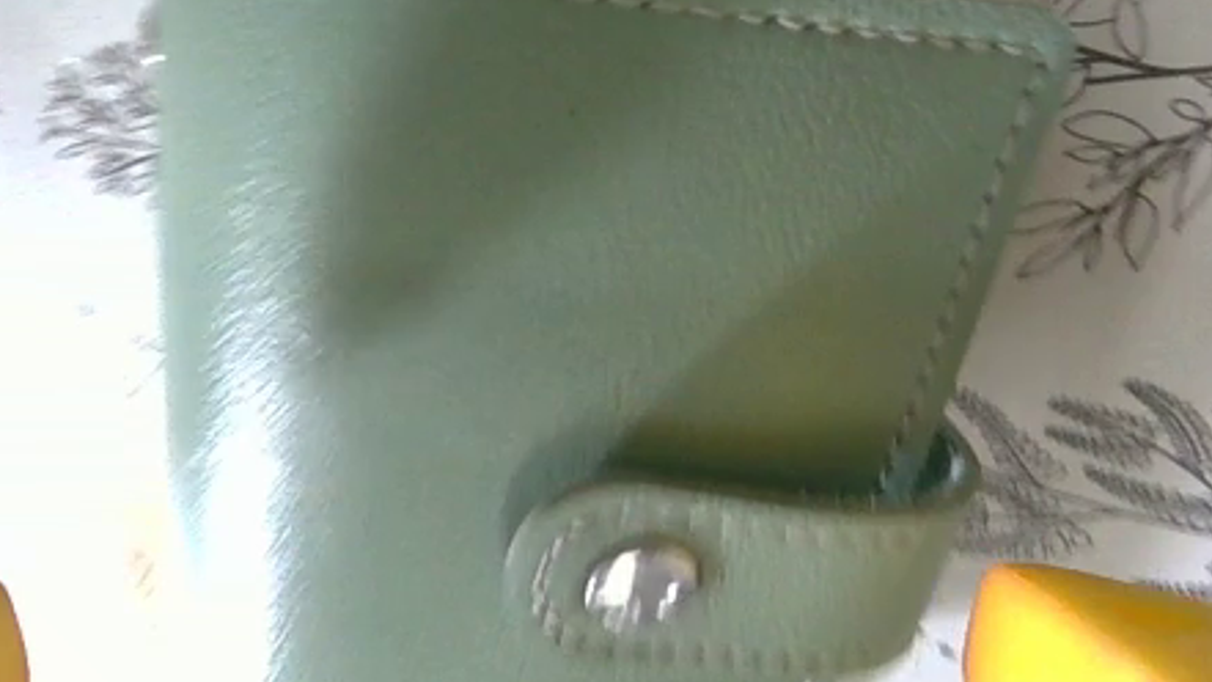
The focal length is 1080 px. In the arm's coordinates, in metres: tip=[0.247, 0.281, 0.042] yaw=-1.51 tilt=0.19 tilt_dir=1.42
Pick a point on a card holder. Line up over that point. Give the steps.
Card holder: at (559, 356)
Going straight down, the gripper lands at: (502, 603)
Error right in the picture ≈ 0.004 m
Error up in the picture ≈ 0.024 m
Picture right, in the arm's axes = (cos(yaw), sin(yaw)) = (cos(-1.51), sin(-1.51)) = (0.061, -0.998)
Picture up, in the arm's axes = (-sin(yaw), cos(yaw)) = (0.998, 0.061)
Move = error right · picture right + error up · picture up = 0.004 · (0.061, -0.998) + 0.024 · (0.998, 0.061) = (0.024, -0.003) m
New position = tip + move = (0.247, 0.281) + (0.024, -0.003) = (0.271, 0.278) m
Distance to move = √(0.024² + (-0.003)²) = 0.024 m
Already lined up (within 0.02 m)? 0.024 ≥ 0.02, so no
